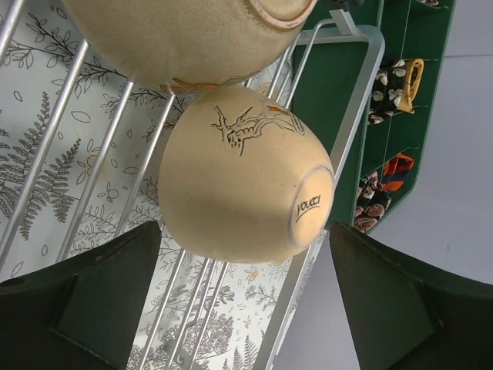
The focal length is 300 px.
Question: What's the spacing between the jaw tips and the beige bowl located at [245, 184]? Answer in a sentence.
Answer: From the fingertips, the distance to the beige bowl located at [245, 184] comes to 0.022 m.

